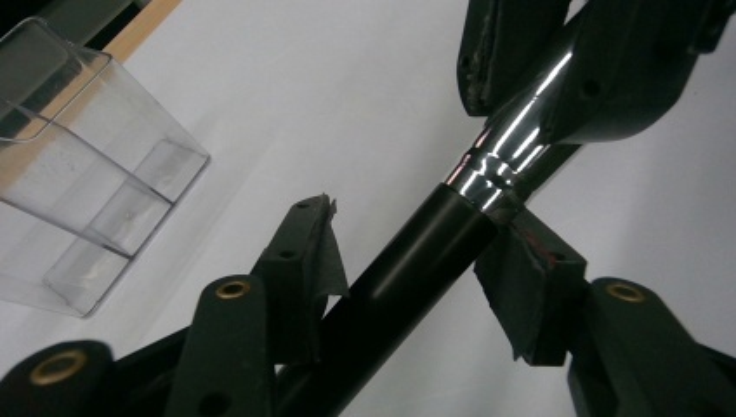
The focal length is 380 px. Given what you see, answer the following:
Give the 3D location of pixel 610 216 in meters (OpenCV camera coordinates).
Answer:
(0.115, 0.003, 0.178)

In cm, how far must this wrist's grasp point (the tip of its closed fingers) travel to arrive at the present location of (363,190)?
10.8

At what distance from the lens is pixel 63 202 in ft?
0.622

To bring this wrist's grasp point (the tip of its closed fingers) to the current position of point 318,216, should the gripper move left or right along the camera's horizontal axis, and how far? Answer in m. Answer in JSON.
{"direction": "left", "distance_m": 0.022}

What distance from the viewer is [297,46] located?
30.0 cm

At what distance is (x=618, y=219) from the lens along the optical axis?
0.176m

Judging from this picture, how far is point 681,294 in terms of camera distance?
0.156m

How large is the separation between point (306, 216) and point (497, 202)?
1.70 inches

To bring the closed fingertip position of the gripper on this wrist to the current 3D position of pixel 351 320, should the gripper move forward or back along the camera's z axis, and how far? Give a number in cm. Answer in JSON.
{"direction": "back", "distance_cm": 3.5}

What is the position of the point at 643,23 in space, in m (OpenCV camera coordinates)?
(0.041, -0.028, 0.056)

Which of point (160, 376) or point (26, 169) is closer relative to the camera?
point (160, 376)

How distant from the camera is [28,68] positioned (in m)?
0.206

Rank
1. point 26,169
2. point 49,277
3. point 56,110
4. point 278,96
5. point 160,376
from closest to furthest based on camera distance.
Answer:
1. point 160,376
2. point 26,169
3. point 49,277
4. point 56,110
5. point 278,96

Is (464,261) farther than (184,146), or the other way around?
(184,146)

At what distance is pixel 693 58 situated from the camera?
0.063 metres

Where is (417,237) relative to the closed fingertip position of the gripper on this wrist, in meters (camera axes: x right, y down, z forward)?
(0.001, -0.002, -0.035)

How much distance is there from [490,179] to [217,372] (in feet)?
0.185

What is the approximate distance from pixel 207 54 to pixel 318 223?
0.302 meters

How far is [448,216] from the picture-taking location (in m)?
0.077

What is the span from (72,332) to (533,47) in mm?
276

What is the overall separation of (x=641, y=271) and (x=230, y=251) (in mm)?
209

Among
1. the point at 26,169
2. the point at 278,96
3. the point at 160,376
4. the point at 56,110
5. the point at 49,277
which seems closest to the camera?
the point at 160,376

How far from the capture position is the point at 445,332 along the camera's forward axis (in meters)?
0.172

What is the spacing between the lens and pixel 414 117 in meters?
0.236

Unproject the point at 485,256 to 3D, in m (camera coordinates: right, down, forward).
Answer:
(0.029, 0.012, 0.093)

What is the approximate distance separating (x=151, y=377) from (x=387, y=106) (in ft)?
0.694

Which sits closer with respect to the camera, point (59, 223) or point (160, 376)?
point (160, 376)
